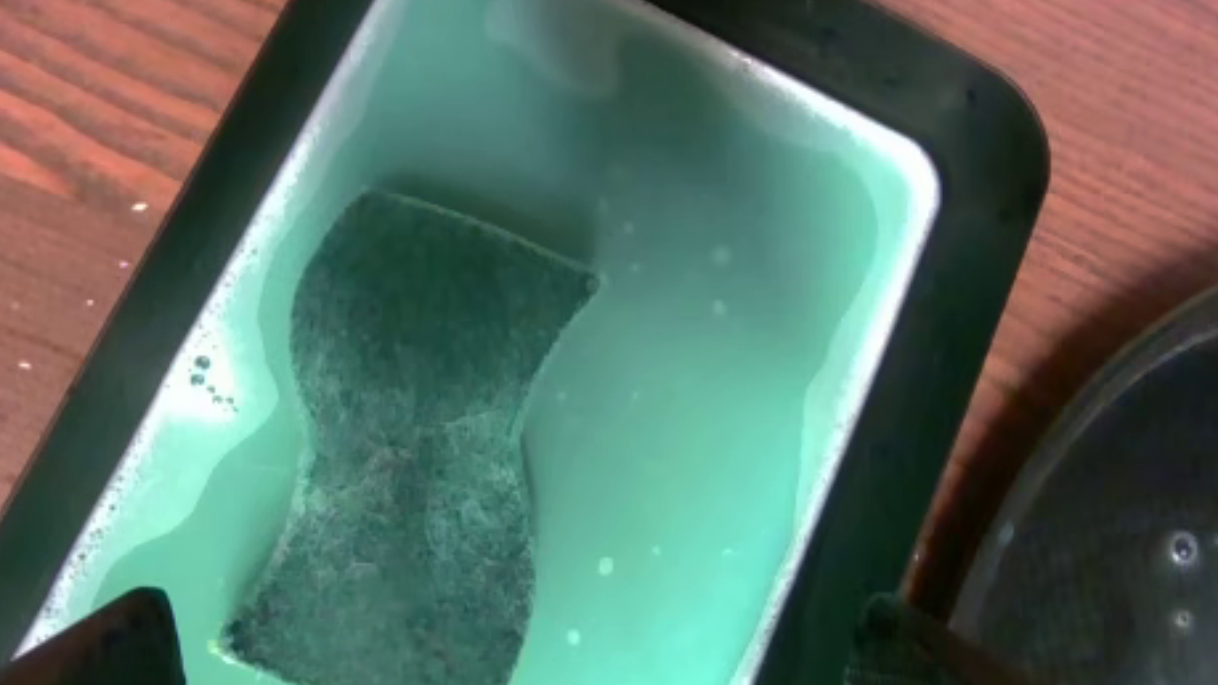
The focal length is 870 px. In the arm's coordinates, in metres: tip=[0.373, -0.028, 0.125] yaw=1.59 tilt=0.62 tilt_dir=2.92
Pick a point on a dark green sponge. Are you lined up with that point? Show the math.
Dark green sponge: pixel (417, 452)
Going straight down, the gripper lands at: (437, 546)
Offset right in the image: about -0.005 m
Offset up in the image: about 0.020 m
Image right, in the arm's axes = (cos(yaw), sin(yaw)) = (cos(1.59), sin(1.59)) = (-0.019, 1.000)
Image up, in the arm's axes = (-sin(yaw), cos(yaw)) = (-1.000, -0.019)
Move = offset right * image right + offset up * image up = -0.005 * (-0.019, 1.000) + 0.020 * (-1.000, -0.019) = (-0.020, -0.005) m
New position = tip + move = (0.373, -0.028) + (-0.020, -0.005) = (0.353, -0.033) m
Length of the move = sqrt((-0.020)^2 + (-0.005)^2) = 0.021 m
Lined up (within 0.02 m)? 0.021 >= 0.02, so no
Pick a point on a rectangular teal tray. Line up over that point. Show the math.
Rectangular teal tray: pixel (882, 200)
Going straight down, the gripper lands at: (437, 546)
Offset right in the image: about 0.128 m
Offset up in the image: about 0.094 m
Image right, in the arm's axes = (cos(yaw), sin(yaw)) = (cos(1.59), sin(1.59)) = (-0.019, 1.000)
Image up, in the arm's axes = (-sin(yaw), cos(yaw)) = (-1.000, -0.019)
Move = offset right * image right + offset up * image up = 0.128 * (-0.019, 1.000) + 0.094 * (-1.000, -0.019) = (-0.096, 0.126) m
New position = tip + move = (0.373, -0.028) + (-0.096, 0.126) = (0.277, 0.098) m
Length of the move = sqrt((-0.096)^2 + 0.126^2) = 0.158 m
Lined up before moving (within 0.02 m)? 0.158 >= 0.02, so no
